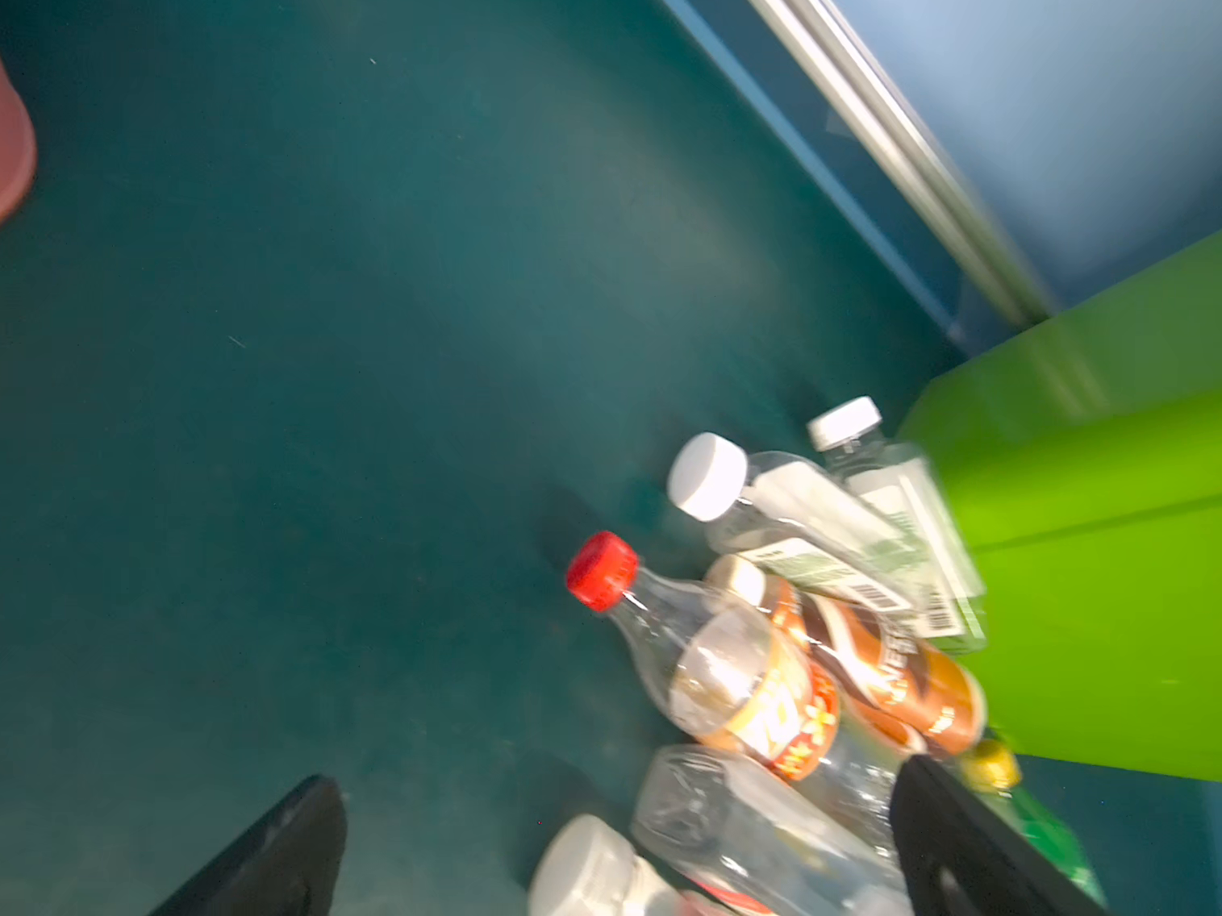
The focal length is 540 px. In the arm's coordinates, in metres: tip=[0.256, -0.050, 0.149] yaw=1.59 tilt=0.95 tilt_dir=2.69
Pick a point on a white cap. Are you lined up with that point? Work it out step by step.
White cap: at (708, 474)
Where the gripper would land if it went straight down: (405, 729)
Error right in the image ~ 0.113 m
Error up in the image ~ 0.100 m
Image right, in the arm's axes = (cos(yaw), sin(yaw)) = (cos(1.59), sin(1.59)) = (-0.019, 1.000)
Image up, in the arm's axes = (-sin(yaw), cos(yaw)) = (-1.000, -0.019)
Move = error right * image right + error up * image up = 0.113 * (-0.019, 1.000) + 0.100 * (-1.000, -0.019) = (-0.102, 0.111) m
Goal = tip + move = (0.256, -0.050) + (-0.102, 0.111) = (0.154, 0.061) m
Length of the move = sqrt((-0.102)**2 + 0.111**2) = 0.151 m
Lined up (within 0.02 m)? 0.151 >= 0.02, so no
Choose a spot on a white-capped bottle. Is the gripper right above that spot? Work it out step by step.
White-capped bottle: at (886, 470)
Where the gripper would land if it went straight down: (405, 729)
Error right in the image ~ 0.244 m
Error up in the image ~ 0.122 m
Image right, in the arm's axes = (cos(yaw), sin(yaw)) = (cos(1.59), sin(1.59)) = (-0.019, 1.000)
Image up, in the arm's axes = (-sin(yaw), cos(yaw)) = (-1.000, -0.019)
Move = error right * image right + error up * image up = 0.244 * (-0.019, 1.000) + 0.122 * (-1.000, -0.019) = (-0.127, 0.242) m
Goal = tip + move = (0.256, -0.050) + (-0.127, 0.242) = (0.129, 0.192) m
Length of the move = sqrt((-0.127)**2 + 0.242**2) = 0.273 m
Lined up (within 0.02 m)? 0.273 >= 0.02, so no
